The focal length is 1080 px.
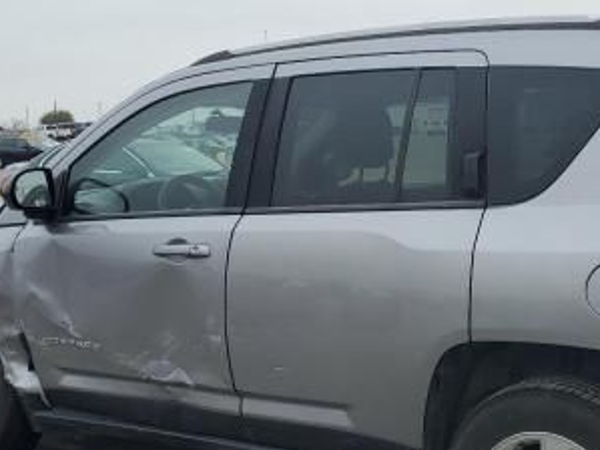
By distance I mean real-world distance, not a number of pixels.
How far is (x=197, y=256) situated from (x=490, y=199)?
1182 mm

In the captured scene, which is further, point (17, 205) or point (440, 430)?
point (17, 205)

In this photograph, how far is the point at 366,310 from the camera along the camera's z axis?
11.5ft

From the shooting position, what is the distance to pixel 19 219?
485cm

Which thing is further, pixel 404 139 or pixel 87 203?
pixel 87 203

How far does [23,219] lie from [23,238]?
0.13 metres

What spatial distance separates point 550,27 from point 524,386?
46.0 inches

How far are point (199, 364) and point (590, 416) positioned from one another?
158 centimetres

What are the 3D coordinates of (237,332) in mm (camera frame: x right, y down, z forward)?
(-220, 383, 3870)

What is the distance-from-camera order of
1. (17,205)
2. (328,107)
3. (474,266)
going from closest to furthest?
(474,266)
(328,107)
(17,205)

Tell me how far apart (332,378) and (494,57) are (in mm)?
1191

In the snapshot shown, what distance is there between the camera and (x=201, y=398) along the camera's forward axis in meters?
4.05

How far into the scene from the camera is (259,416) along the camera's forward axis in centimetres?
387

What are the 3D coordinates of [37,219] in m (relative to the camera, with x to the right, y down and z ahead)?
(-1.08, -0.01, 4.63)

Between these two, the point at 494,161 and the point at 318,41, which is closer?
the point at 494,161

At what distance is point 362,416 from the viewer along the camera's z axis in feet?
11.8

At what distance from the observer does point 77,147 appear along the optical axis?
4.63 meters

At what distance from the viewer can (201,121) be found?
4341 millimetres

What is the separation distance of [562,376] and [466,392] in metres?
0.40

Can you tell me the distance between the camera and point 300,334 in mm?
3689

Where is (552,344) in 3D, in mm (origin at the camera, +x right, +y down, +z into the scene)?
(744, 350, 3107)

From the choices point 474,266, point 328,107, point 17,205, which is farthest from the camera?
point 17,205

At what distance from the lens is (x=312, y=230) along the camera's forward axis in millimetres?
3703
